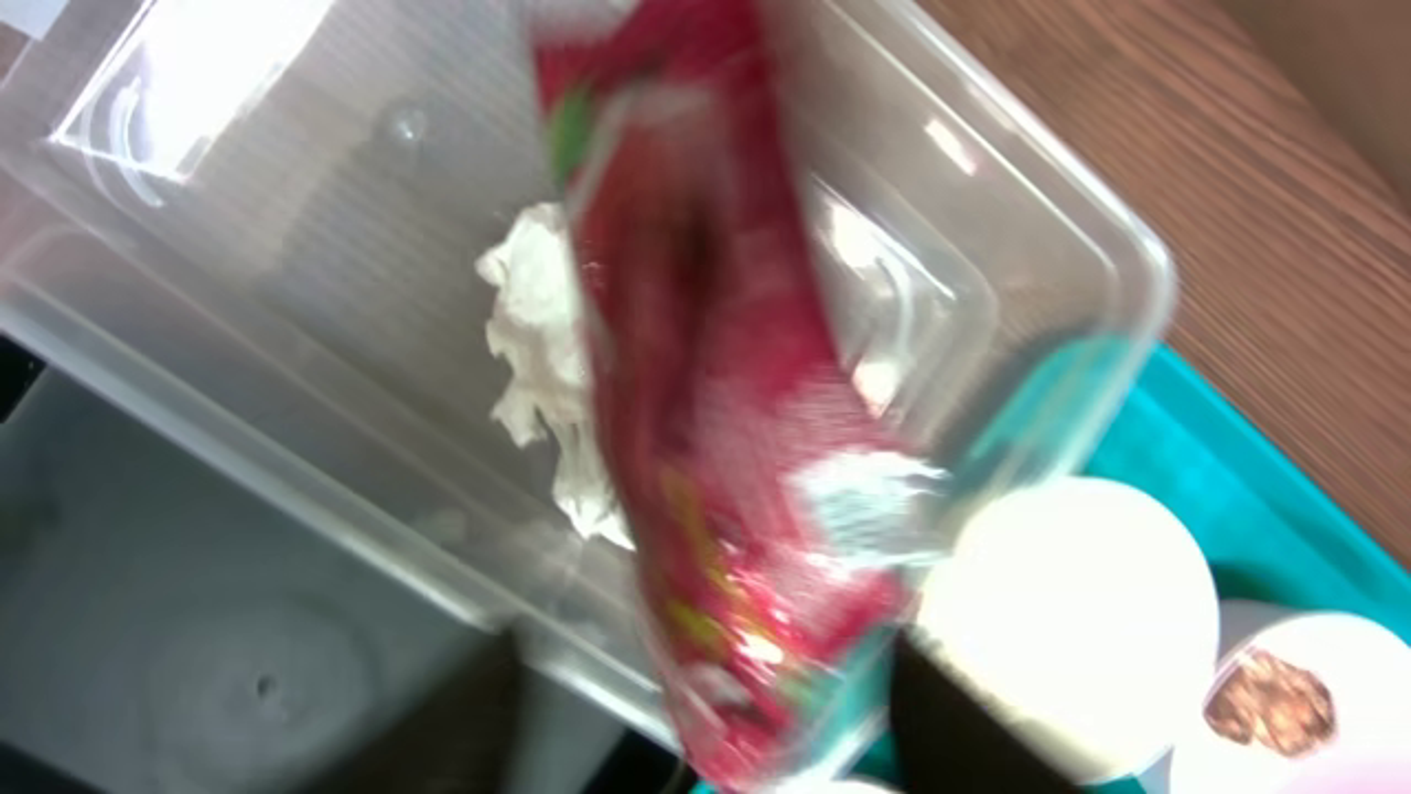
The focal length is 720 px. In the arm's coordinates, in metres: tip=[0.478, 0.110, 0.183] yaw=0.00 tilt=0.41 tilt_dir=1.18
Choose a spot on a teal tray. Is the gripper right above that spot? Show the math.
Teal tray: pixel (1290, 554)
Spot straight below the gripper: (626, 449)
Error right in the picture ~ 0.302 m
Error up in the picture ~ -0.054 m
Picture right, in the arm's axes = (cos(yaw), sin(yaw)) = (cos(0.00), sin(0.00)) = (1.000, 0.000)
Picture up, in the arm's axes = (-sin(yaw), cos(yaw)) = (0.000, 1.000)
Move = error right * picture right + error up * picture up = 0.302 * (1.000, 0.000) + (-0.054) * (0.000, 1.000) = (0.302, -0.054) m
New position = tip + move = (0.478, 0.110) + (0.302, -0.054) = (0.780, 0.056) m
Length of the move = sqrt(0.302**2 + (-0.054)**2) = 0.307 m
Lined up (within 0.02 m)? 0.307 >= 0.02, so no
